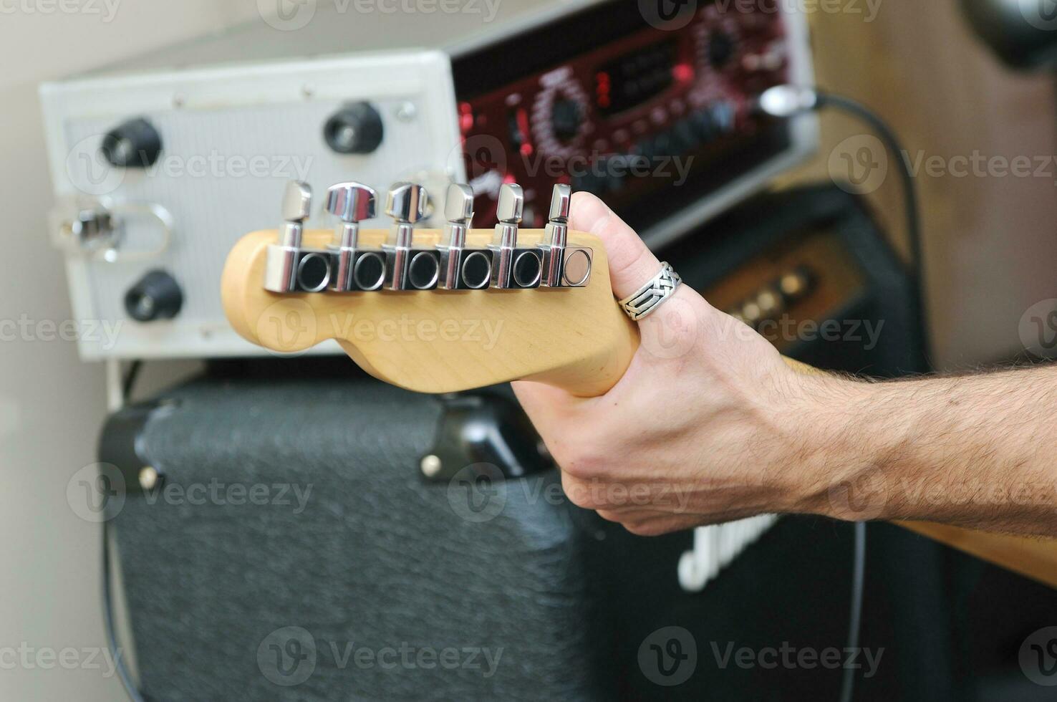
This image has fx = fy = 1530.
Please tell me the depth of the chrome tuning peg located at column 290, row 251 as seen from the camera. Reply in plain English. The camera is 48.5 cm from the chrome tuning peg located at column 290, row 251.
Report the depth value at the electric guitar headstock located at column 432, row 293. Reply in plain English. Maybe 53.0 cm.
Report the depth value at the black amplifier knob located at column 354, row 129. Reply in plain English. Close to 67.6 cm.
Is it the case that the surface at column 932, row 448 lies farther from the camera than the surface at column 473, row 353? Yes
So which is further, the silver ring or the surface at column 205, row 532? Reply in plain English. The more distant is the surface at column 205, row 532.
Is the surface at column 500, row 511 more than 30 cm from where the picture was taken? Yes
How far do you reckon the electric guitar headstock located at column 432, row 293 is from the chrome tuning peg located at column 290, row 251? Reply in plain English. Roughly 6.3 cm in a straight line.
